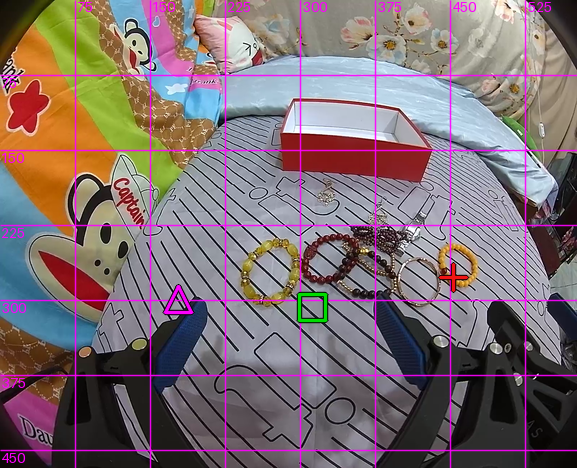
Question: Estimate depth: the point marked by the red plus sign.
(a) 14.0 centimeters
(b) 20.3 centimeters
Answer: (b) 20.3 centimeters

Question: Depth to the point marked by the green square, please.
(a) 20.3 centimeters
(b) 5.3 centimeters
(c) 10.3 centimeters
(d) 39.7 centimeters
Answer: (a) 20.3 centimeters

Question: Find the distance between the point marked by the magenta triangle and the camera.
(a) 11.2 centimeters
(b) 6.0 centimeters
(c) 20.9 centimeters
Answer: (c) 20.9 centimeters

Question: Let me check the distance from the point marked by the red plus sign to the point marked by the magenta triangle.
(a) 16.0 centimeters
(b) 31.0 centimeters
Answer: (b) 31.0 centimeters

